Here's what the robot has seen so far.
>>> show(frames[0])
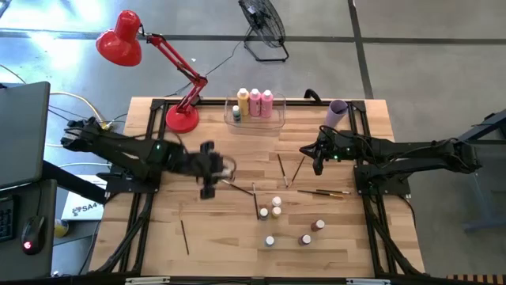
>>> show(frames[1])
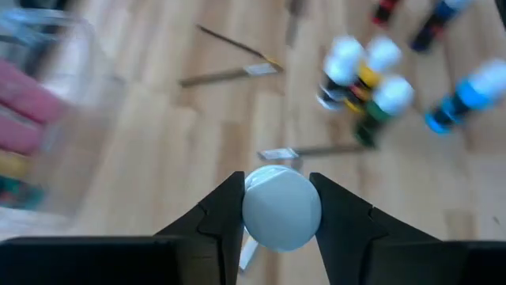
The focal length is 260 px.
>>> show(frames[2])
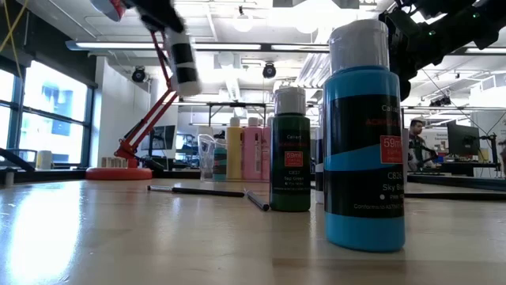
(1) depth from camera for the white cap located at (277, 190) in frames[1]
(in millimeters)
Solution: 86 millimetres
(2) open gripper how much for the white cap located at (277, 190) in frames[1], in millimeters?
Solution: 27 millimetres
